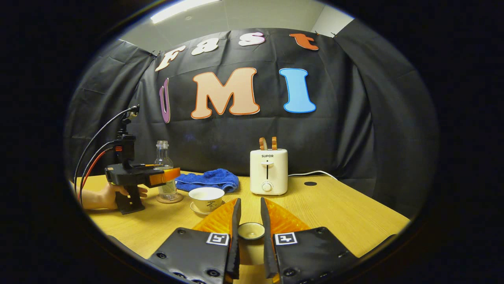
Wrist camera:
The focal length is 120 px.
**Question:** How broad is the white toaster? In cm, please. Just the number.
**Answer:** 12.4

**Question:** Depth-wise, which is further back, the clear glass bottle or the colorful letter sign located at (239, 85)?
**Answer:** colorful letter sign

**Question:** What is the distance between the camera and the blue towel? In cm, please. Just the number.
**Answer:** 45.4

